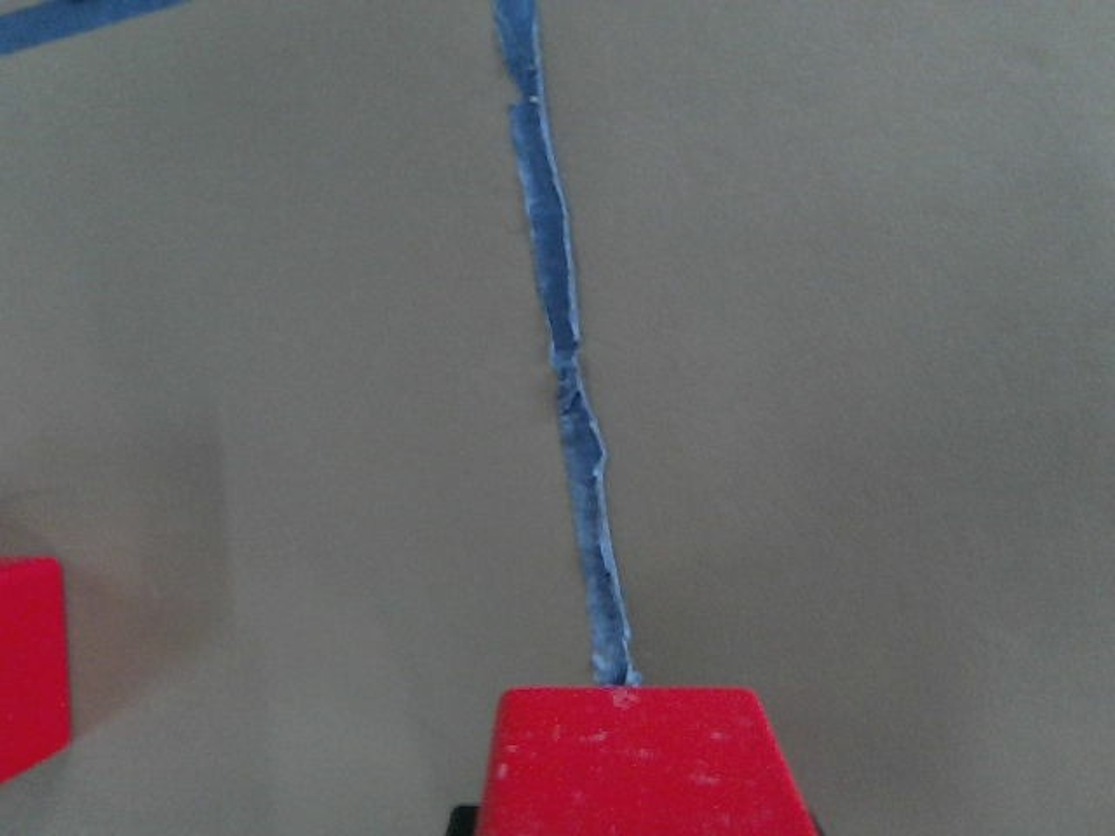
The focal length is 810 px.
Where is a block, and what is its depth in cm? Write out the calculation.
Pixel: (32, 608)
Endpoints: (35, 558), (35, 763)
Size in pixels = 763 - 558 = 205 px
Actual size ~ 4.8 cm
Distance from the camera = focal length * actual size / size in pixels = 810 * 4.8 / 205 = 19.0 cm
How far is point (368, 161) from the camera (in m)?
0.184
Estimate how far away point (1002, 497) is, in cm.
16.1
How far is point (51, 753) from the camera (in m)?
0.195
